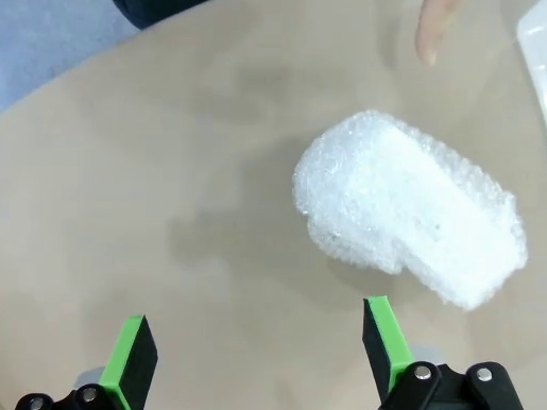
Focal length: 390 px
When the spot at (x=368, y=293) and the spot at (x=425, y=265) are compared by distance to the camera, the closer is the spot at (x=425, y=265).
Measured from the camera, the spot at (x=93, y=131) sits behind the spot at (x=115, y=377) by 17.1 cm.
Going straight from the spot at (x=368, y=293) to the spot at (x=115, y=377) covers 22.3 cm.
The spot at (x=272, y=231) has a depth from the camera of 28.3 cm.
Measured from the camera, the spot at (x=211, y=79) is 27.2 cm away.
